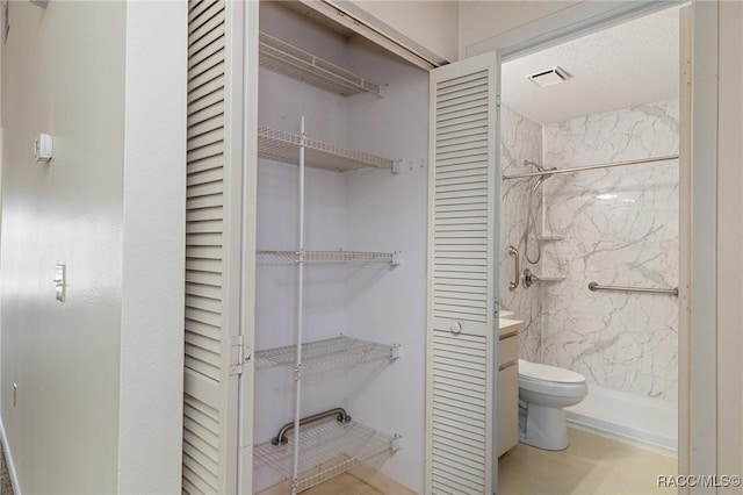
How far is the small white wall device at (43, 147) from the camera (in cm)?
149.9
